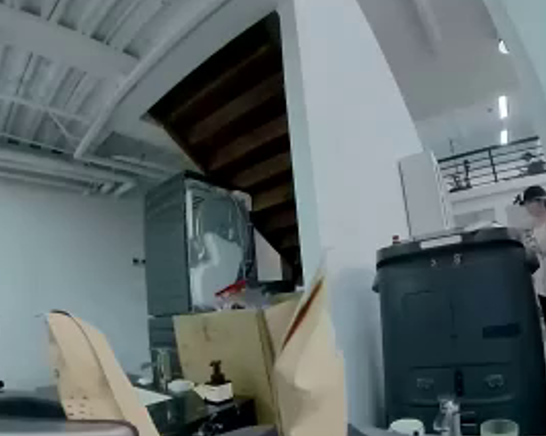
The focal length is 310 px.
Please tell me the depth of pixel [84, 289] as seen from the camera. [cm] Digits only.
293.1

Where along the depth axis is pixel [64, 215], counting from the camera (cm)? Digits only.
301.7

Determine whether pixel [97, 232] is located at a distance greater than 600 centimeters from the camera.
No

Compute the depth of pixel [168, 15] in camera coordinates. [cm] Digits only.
173.9

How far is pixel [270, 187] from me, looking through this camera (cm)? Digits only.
272.1

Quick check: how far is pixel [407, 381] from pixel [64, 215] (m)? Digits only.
3.455

